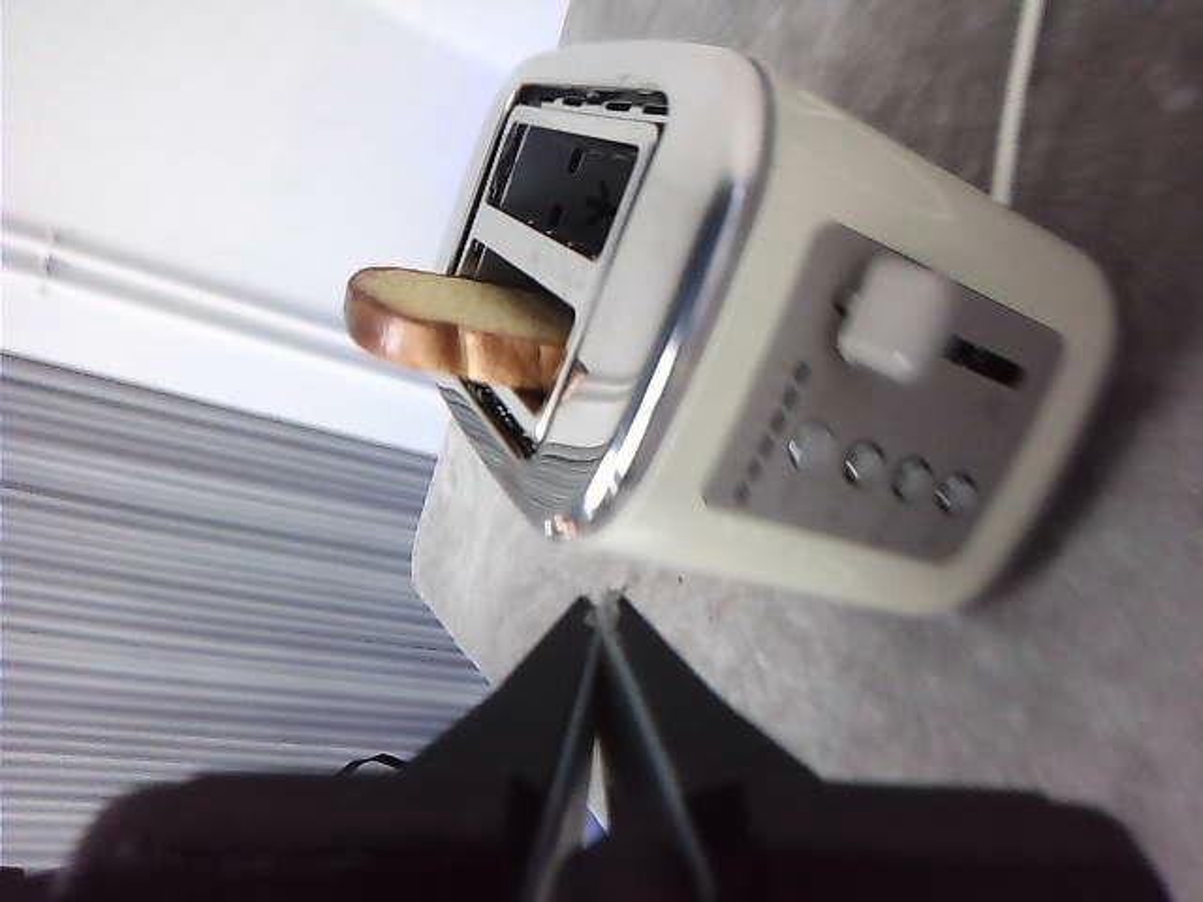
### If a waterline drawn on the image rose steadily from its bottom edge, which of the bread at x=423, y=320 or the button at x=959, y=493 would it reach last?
the bread

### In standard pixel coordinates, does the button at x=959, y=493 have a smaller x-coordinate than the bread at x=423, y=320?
no

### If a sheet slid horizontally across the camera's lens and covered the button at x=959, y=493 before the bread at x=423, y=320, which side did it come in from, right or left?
right

